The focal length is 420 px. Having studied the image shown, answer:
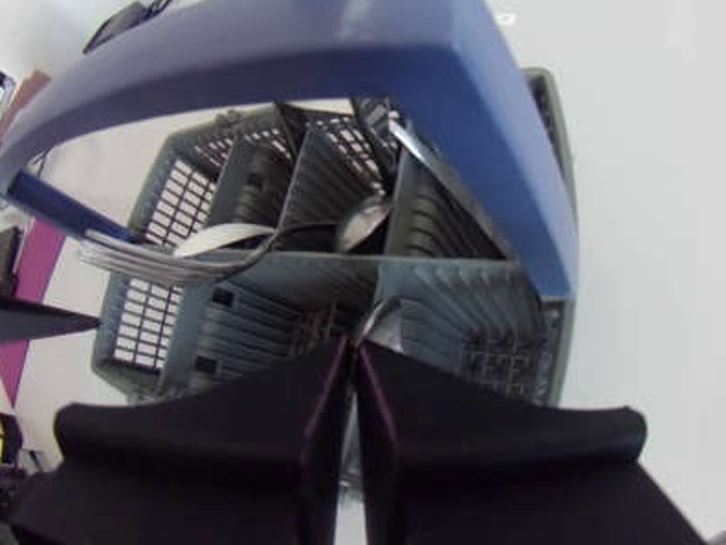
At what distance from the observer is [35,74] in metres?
1.46

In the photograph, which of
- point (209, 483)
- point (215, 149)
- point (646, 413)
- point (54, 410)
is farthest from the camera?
point (54, 410)

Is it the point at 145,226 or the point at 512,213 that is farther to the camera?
the point at 145,226

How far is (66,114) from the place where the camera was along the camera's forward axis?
2.48 inches

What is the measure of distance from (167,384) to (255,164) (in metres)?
0.12

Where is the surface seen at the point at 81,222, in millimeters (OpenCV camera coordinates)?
(-143, -22, 176)

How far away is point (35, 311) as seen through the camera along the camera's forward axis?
0.403 feet

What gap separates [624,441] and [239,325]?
195 mm

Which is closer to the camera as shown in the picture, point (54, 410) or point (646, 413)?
point (646, 413)

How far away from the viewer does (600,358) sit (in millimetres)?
191

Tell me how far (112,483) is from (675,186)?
276 mm

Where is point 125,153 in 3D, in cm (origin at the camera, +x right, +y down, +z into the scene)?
(-34.8, -16.8, 52.1)

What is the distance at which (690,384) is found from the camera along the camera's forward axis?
162mm

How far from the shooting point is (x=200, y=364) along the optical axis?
193 mm

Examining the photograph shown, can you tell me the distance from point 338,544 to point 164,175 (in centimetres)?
25.2

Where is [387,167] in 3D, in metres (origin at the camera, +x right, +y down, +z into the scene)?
(0.010, -0.041, 0.161)

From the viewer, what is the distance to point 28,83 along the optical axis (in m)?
1.47

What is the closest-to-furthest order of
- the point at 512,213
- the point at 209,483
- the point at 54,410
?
the point at 209,483
the point at 512,213
the point at 54,410

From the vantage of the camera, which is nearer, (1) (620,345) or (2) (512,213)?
(2) (512,213)

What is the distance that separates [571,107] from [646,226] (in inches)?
3.89

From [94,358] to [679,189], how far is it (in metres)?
0.35

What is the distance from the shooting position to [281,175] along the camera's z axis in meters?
0.22

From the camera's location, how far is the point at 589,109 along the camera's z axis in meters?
0.23
